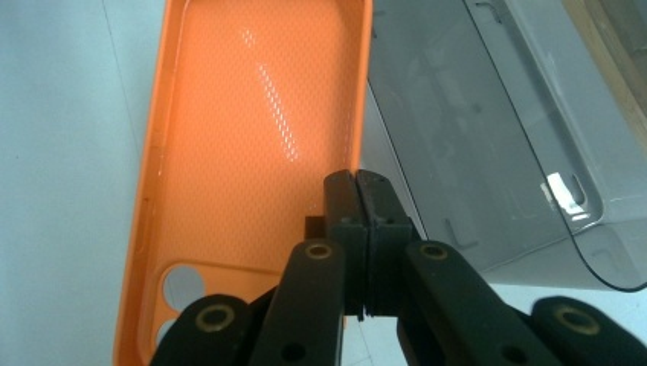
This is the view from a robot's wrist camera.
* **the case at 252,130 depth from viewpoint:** 104 millimetres.
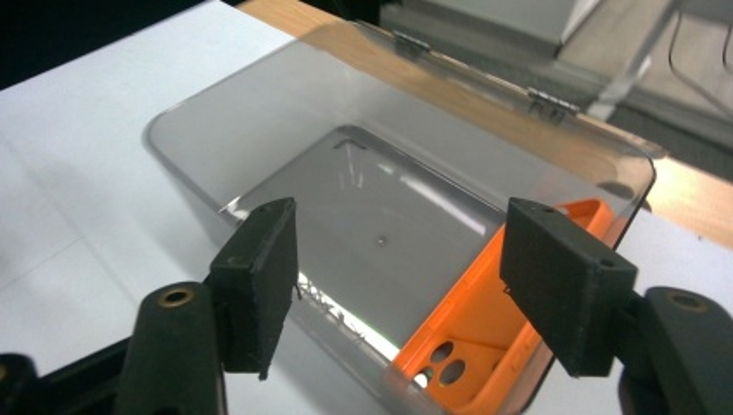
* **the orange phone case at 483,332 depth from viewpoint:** 210 millimetres.
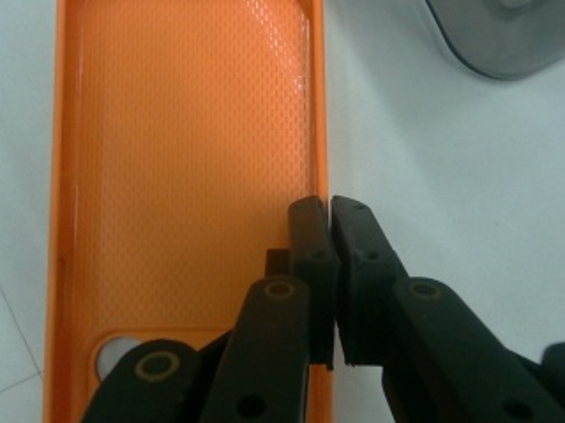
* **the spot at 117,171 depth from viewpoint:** 101 millimetres.
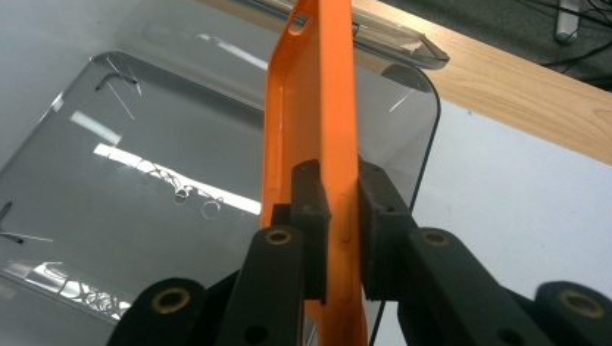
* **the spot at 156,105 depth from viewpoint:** 231 millimetres.
